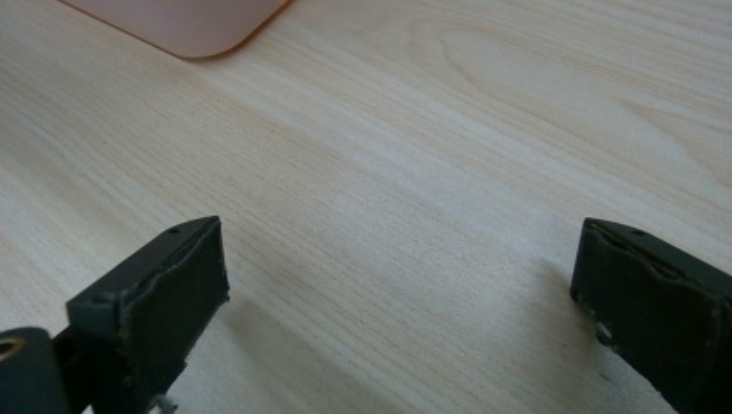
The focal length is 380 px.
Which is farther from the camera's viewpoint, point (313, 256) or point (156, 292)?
point (313, 256)

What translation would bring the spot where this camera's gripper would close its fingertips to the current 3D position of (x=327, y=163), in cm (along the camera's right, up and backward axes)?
(-2.1, 2.1, -1.0)

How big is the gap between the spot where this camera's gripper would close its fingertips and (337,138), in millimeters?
38

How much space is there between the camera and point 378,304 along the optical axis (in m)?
0.100

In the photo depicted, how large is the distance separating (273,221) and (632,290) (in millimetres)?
90

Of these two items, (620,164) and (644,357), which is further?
(620,164)

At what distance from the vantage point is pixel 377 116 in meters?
0.131

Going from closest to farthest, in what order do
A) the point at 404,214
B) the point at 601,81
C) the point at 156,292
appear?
the point at 156,292
the point at 404,214
the point at 601,81

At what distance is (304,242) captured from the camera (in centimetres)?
11.0

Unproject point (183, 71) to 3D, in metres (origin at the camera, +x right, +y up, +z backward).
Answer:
(-0.071, 0.053, -0.147)

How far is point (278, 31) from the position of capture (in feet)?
0.507

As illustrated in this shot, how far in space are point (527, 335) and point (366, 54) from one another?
113 millimetres

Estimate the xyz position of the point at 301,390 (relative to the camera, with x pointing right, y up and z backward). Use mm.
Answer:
(-16, -45, -91)

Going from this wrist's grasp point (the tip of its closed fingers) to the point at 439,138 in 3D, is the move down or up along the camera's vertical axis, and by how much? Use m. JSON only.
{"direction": "up", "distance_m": 0.029}

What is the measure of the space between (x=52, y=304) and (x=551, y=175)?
0.151 m

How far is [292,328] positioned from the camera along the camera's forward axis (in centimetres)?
9.8

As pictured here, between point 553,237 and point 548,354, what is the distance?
0.106 feet

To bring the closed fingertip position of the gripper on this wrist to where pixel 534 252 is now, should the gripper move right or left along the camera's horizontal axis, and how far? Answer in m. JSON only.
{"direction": "right", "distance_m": 0.038}

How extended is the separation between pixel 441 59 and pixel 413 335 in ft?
0.333

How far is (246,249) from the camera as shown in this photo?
0.361 feet

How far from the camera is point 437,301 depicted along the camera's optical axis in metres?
0.100

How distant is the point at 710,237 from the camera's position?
0.341 ft

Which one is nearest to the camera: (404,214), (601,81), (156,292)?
(156,292)

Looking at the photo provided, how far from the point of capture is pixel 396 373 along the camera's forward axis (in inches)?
3.63

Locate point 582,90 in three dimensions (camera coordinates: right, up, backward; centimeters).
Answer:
(7.6, 4.1, -13.1)

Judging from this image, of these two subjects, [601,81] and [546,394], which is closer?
[546,394]

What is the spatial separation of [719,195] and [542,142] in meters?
0.051
